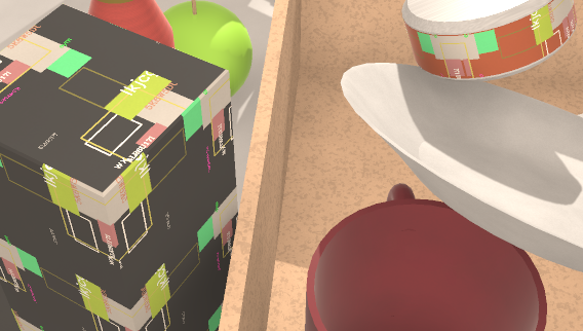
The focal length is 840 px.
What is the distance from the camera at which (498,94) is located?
1.511ft

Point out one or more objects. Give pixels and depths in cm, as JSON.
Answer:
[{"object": "plate", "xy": [543, 176], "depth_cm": 40.9}, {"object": "box", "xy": [102, 207], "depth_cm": 24.5}, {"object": "can", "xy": [491, 14], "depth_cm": 39.7}, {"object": "mug", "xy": [418, 314], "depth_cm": 40.5}]

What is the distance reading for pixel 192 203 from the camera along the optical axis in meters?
0.29

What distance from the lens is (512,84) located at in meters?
0.56

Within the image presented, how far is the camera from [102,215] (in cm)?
24.9

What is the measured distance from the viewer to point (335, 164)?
1.666ft

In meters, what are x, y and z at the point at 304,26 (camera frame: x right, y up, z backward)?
(0.008, 0.091, -0.548)

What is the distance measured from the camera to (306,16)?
0.54 metres

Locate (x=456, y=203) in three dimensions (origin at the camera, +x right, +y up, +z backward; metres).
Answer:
(0.064, -0.014, -0.323)

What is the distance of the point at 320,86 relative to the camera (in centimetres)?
55.6

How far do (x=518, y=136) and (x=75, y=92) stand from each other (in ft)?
0.85

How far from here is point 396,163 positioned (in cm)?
50.9
